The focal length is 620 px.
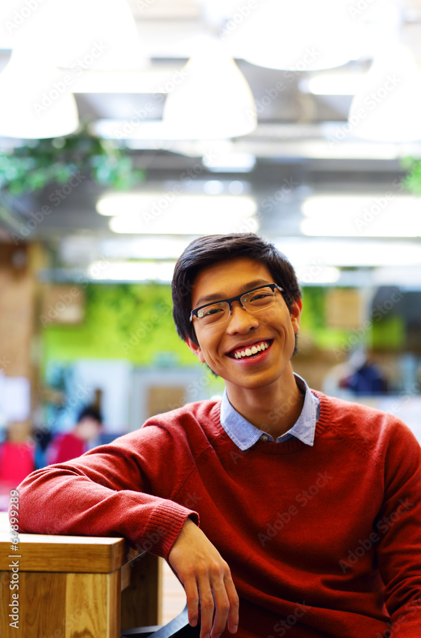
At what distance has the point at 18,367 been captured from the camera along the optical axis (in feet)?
19.7

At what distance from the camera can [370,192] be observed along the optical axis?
177 inches

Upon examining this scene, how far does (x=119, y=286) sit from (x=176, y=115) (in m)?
6.00

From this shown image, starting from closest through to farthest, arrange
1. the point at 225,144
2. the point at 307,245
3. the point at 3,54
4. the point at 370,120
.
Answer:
the point at 370,120, the point at 3,54, the point at 225,144, the point at 307,245

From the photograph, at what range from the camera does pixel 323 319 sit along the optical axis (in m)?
7.84

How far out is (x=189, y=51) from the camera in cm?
302

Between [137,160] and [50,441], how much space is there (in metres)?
2.90

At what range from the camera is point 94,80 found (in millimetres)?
3086

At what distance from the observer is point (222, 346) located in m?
1.39

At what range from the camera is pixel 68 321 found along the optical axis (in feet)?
26.4

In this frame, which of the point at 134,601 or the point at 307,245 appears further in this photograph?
the point at 307,245

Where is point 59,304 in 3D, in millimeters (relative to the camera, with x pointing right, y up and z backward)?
(-1727, 165, -7148)

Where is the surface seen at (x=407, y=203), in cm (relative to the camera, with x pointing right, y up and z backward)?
(154, 90, -486)

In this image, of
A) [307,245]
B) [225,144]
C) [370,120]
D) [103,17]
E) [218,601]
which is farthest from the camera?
[307,245]

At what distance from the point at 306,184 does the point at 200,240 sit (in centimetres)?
322

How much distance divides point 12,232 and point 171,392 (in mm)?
2566

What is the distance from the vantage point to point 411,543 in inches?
50.4

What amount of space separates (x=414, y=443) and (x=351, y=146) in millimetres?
3168

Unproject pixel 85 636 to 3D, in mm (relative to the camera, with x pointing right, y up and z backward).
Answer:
(-203, -517, -1016)

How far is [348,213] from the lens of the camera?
4.71m

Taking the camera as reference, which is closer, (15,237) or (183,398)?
(15,237)

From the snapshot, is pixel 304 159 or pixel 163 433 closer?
pixel 163 433

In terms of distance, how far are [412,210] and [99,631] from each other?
4484 mm
